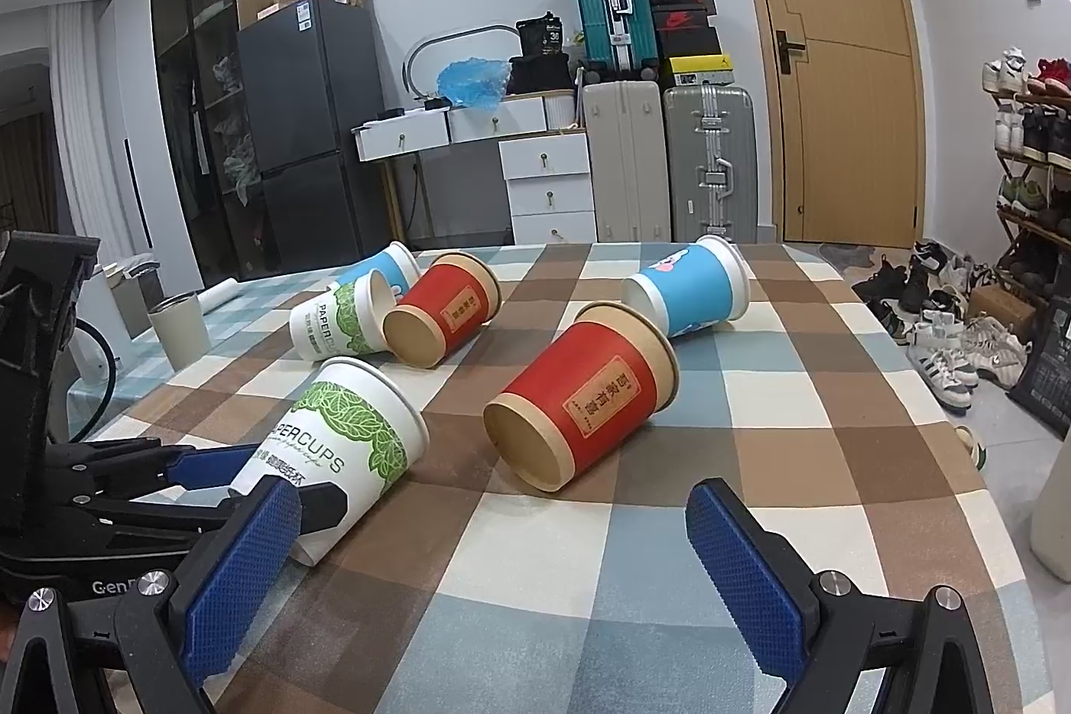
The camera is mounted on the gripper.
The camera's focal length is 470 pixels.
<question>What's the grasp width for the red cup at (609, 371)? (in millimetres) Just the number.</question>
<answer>58</answer>
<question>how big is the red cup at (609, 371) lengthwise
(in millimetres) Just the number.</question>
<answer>99</answer>
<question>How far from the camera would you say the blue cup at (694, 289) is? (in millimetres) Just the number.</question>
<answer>307</answer>
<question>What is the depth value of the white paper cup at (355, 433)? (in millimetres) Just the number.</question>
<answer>191</answer>
